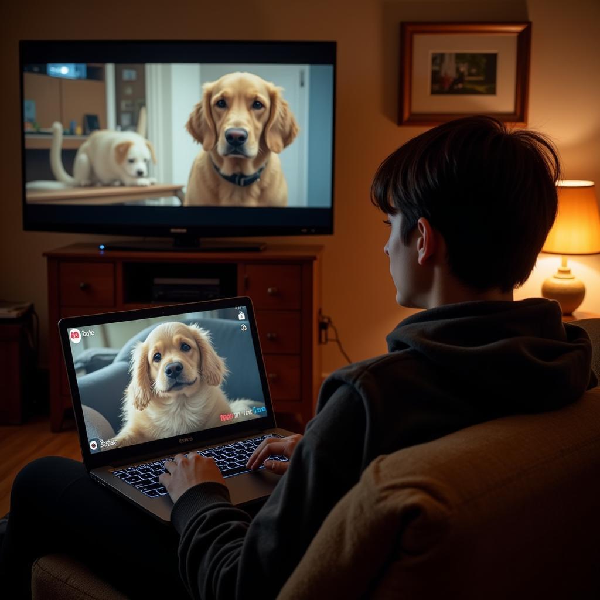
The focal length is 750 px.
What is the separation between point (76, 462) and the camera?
1338 millimetres

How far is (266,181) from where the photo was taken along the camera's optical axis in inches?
130

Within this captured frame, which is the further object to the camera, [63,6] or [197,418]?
[63,6]

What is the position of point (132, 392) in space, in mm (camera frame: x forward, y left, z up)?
(1415, 317, -175)

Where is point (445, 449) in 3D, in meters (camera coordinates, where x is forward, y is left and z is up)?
(0.69, -0.13, -0.14)

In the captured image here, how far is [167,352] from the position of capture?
1.47 metres

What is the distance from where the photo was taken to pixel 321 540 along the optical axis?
0.67m

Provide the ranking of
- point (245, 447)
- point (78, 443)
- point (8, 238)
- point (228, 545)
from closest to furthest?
point (228, 545)
point (245, 447)
point (78, 443)
point (8, 238)

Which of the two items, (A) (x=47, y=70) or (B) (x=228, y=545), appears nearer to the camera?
(B) (x=228, y=545)

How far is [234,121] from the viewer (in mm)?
3250

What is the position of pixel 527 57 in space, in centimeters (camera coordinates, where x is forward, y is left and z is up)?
(339, -103, 110)

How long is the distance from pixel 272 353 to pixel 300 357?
0.12 m

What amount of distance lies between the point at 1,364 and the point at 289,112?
168 cm

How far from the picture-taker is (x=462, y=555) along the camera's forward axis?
0.62m

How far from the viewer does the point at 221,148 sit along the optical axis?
3.28m

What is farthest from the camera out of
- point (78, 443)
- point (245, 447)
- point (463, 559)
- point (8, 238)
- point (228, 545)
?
point (8, 238)

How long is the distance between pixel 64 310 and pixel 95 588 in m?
2.25

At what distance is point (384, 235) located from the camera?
3578 mm

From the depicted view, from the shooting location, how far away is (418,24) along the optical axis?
11.1 feet

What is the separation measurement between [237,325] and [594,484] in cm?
94

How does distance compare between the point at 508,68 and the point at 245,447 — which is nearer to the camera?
the point at 245,447

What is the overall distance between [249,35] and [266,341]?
144 centimetres

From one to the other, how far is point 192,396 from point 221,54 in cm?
216
